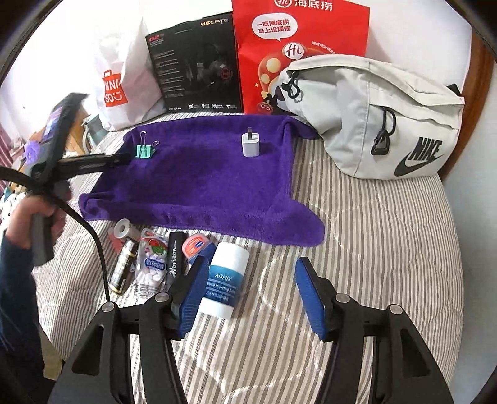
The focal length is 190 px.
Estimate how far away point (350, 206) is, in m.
0.24
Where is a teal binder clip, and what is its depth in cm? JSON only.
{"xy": [144, 151], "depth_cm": 31.4}
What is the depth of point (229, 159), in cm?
29.6
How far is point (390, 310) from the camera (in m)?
0.06
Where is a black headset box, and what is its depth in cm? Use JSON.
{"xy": [199, 71], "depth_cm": 31.2}
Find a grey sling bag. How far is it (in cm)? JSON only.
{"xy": [379, 118], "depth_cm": 17.7}
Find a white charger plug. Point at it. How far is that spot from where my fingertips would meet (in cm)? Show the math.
Where the fingertips would meet: at (254, 264), depth ≈ 12.9 cm
White charger plug: at (251, 144), depth ≈ 27.6 cm
Forward = object depth - fingertip depth = 27.6 - 12.9 = 14.7 cm
Right of the fingertips ≈ -0.3 cm
Down from the fingertips ≈ -13.8 cm
Distance = √(forward² + right² + down²) = √(14.7² + (-0.3)² + (-13.8)²) = 20.2 cm
